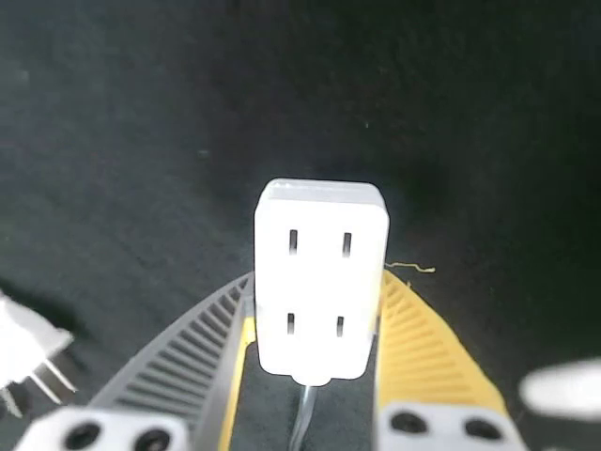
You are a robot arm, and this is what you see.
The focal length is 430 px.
Q1. From the socket block located at column 321, row 244, how far is the spot at pixel column 102, row 416?
1: 6 cm 2: 12 cm
A1. 1

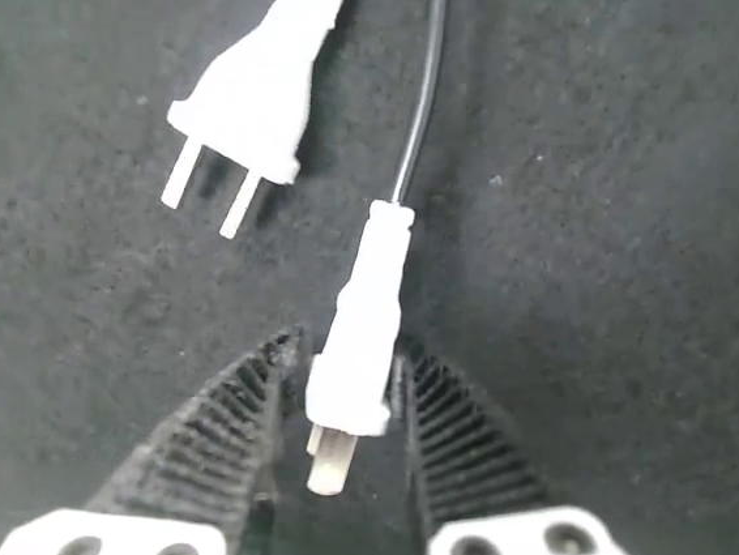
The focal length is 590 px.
Q2. From the white two-prong plug located at column 358, row 303, how far is the spot at pixel column 303, row 127? Answer in cm.
A2. 4 cm

